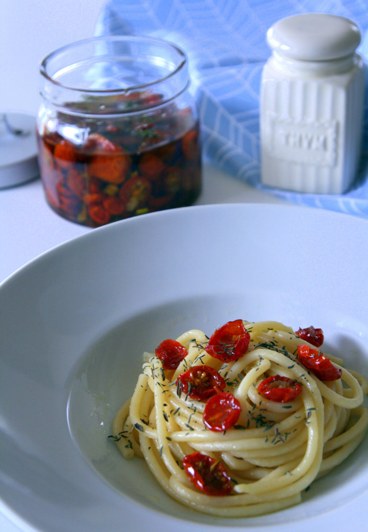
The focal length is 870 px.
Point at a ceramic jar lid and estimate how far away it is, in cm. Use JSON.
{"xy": [314, 37], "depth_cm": 49.9}
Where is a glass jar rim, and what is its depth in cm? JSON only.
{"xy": [113, 40], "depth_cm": 56.1}
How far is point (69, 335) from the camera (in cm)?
43.2
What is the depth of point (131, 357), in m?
0.456
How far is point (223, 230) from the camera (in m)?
0.474
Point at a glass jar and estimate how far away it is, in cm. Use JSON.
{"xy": [116, 130], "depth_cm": 50.6}
